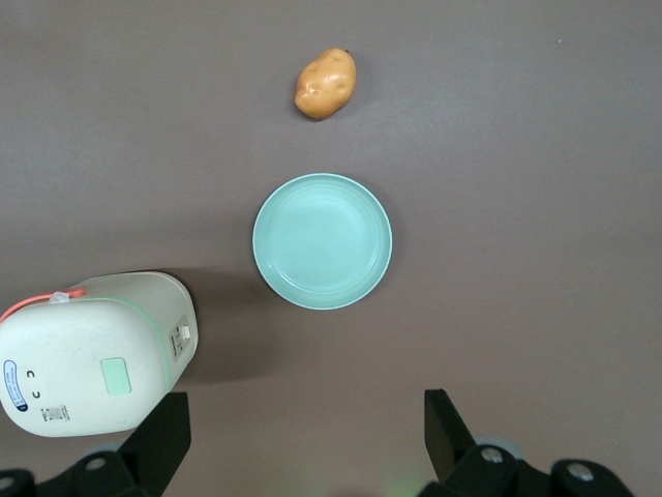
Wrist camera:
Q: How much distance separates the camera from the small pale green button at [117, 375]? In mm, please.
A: 440 mm
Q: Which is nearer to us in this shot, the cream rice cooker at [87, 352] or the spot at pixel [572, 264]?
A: the cream rice cooker at [87, 352]
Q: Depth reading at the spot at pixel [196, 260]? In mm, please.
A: 600 mm
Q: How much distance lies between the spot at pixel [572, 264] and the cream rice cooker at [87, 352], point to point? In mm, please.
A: 665 mm
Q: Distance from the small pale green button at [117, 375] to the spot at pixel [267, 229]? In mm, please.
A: 261 mm
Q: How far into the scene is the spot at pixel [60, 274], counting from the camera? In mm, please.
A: 604 mm
